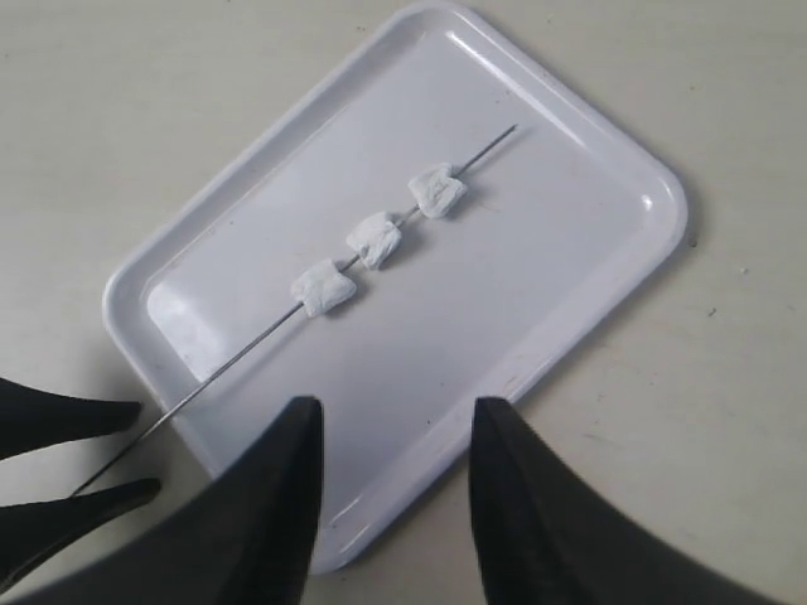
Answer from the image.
Euclidean distance to the white tray at (570, 213) from fingertips (cm): 22
forward reach from the jaw tips to the metal skewer at (407, 214) (cm): 21
